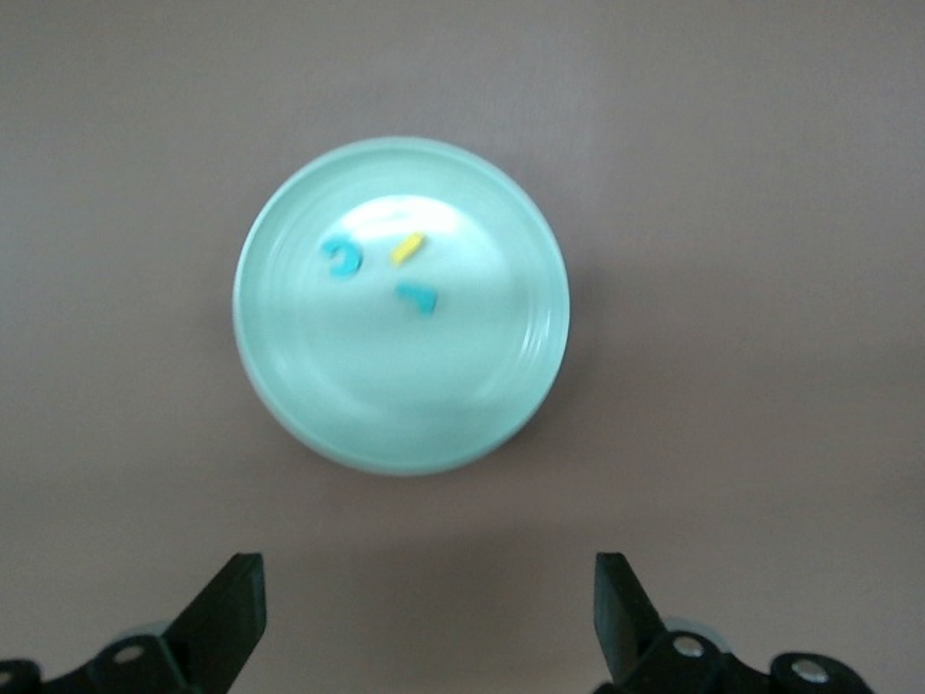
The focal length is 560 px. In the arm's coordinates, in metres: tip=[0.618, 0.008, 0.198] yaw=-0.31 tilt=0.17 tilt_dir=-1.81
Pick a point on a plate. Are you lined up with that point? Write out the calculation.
Plate: at (402, 285)
Going straight down, the gripper lands at: (446, 371)
Gap right in the image ≈ -0.025 m
Gap up in the image ≈ 0.055 m
Image right, in the arm's axes = (cos(yaw), sin(yaw)) = (cos(-0.31), sin(-0.31)) = (0.952, -0.305)
Image up, in the arm's axes = (-sin(yaw), cos(yaw)) = (0.305, 0.952)
Move = gap right × image right + gap up × image up = -0.025 × (0.952, -0.305) + 0.055 × (0.305, 0.952) = (-0.007, 0.060) m
Target = tip + move = (0.618, 0.008) + (-0.007, 0.060) = (0.611, 0.068) m
Distance to move = √((-0.007)² + 0.060²) = 0.060 m
Lined up (within 0.02 m)? 0.060 ≥ 0.02, so no
